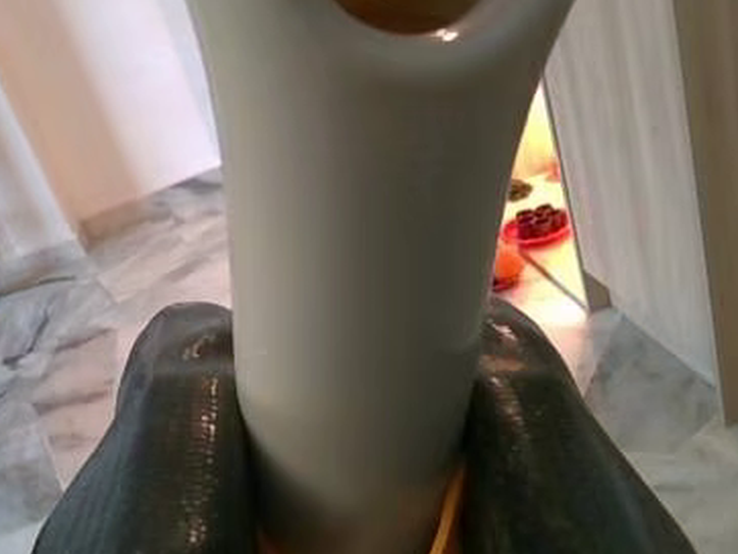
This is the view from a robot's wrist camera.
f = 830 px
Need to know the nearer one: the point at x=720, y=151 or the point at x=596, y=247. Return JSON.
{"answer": "point at x=720, y=151"}
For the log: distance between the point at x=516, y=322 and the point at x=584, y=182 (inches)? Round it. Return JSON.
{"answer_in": 52}
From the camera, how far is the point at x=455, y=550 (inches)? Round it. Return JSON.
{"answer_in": 3}
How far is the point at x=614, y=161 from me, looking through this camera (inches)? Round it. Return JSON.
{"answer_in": 49}
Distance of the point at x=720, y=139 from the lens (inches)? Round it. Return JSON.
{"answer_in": 41}
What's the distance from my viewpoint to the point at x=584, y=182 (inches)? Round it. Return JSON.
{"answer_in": 54}
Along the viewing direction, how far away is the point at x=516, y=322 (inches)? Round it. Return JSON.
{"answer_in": 3}
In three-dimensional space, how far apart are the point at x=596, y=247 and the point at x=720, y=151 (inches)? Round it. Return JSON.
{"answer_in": 15}
